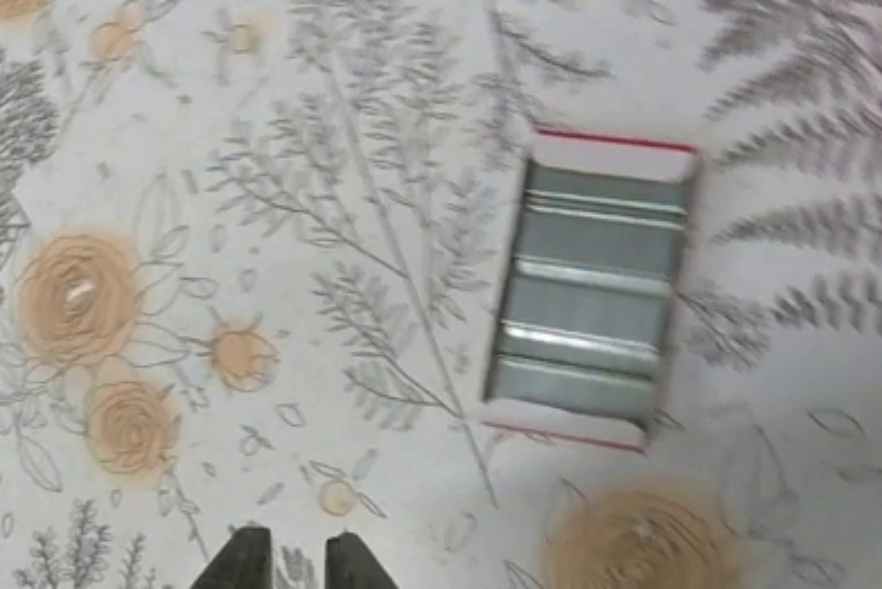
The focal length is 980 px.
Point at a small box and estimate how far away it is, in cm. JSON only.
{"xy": [574, 380], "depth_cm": 23.9}
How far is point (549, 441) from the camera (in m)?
0.24
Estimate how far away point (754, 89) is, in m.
0.23
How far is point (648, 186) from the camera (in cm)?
22.9
